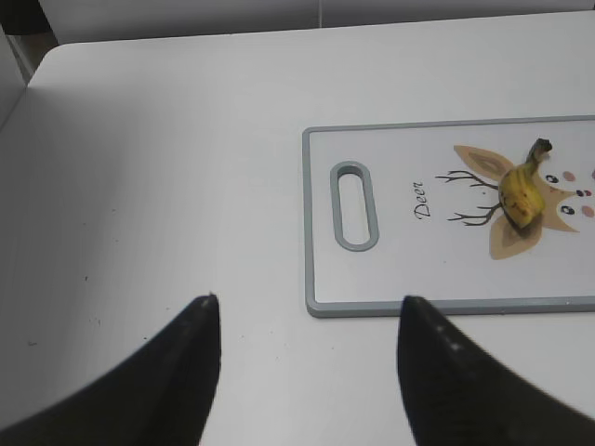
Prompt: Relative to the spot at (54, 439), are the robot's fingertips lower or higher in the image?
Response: The robot's fingertips are higher in the image.

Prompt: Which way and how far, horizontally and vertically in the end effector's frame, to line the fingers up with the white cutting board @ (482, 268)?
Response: Go 0.150 meters to the right and 0.112 meters down.

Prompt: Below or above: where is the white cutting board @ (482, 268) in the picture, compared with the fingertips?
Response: In the picture, the white cutting board @ (482, 268) is above the fingertips.

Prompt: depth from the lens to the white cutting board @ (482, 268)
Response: Roughly 0.391 meters from the viewpoint.

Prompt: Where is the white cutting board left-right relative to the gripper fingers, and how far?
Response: 0.150 meters to the right, approximately.

